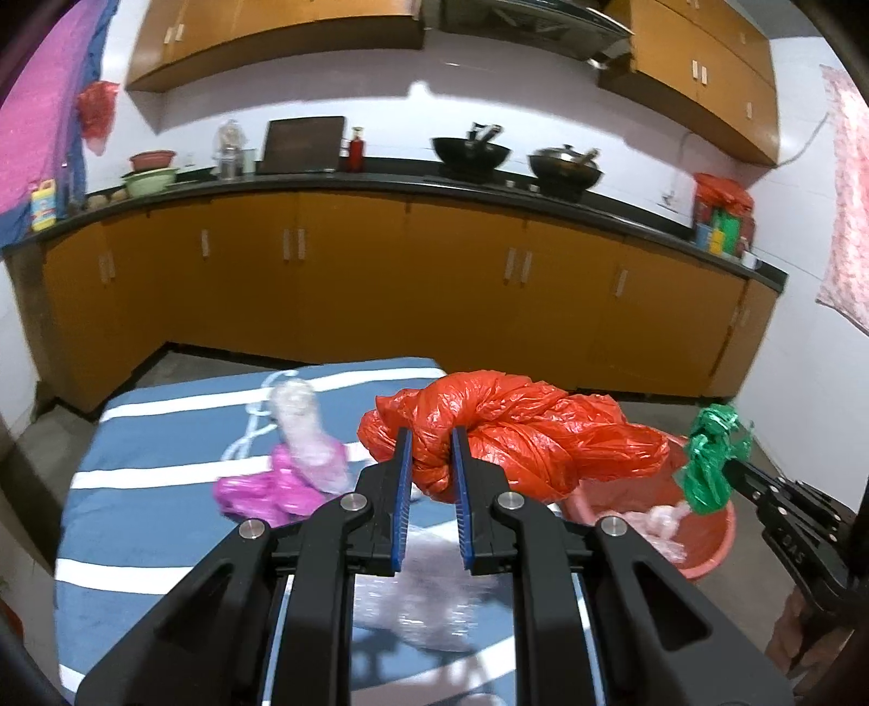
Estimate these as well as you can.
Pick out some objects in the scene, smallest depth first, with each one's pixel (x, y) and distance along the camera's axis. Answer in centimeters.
1. clear plastic bag: [432, 603], 21.3 cm
2. purple plastic bag: [277, 496], 23.9 cm
3. clear plastic bag: [319, 458], 26.2 cm
4. black wok: [459, 154], 106.8 cm
5. black wok: [561, 174], 110.3 cm
6. red bottle: [357, 145], 128.6 cm
7. dark cutting board: [299, 145], 128.8 cm

